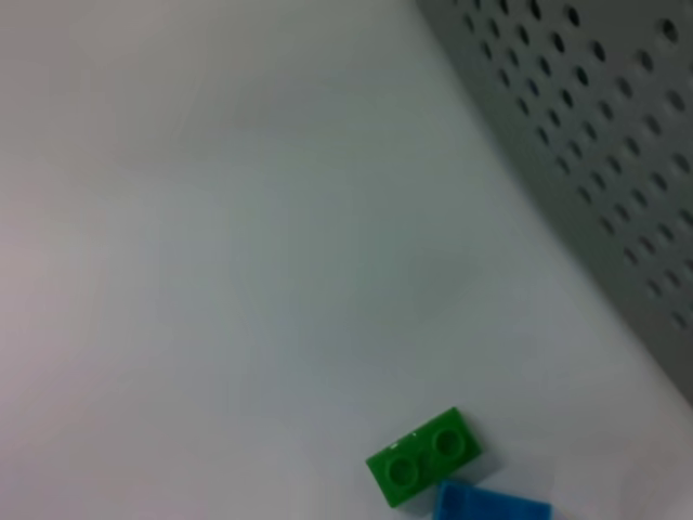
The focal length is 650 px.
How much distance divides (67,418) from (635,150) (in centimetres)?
17.7

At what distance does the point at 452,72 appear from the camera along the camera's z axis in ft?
0.768

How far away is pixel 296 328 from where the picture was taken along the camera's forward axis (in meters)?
0.212

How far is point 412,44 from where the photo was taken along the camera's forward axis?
0.783ft

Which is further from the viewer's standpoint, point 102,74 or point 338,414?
point 102,74

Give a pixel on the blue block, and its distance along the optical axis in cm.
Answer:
(487, 505), 19.5 cm

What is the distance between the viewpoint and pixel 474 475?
20.1 cm

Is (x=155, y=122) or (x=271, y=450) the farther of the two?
(x=155, y=122)

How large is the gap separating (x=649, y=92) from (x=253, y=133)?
135 millimetres

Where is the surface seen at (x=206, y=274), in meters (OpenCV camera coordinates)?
(-0.048, 0.004, 0.217)

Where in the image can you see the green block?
[421, 455]

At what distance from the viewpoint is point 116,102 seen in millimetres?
233

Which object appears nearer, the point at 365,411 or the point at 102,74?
the point at 365,411

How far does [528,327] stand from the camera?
0.213 meters

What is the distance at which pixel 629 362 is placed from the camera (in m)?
0.210

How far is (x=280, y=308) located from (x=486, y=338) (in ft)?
0.221

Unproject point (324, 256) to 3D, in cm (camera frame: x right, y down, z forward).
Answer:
(-1.0, -0.2, 21.9)

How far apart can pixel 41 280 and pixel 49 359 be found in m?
0.026

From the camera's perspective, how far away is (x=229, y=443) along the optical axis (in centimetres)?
20.2
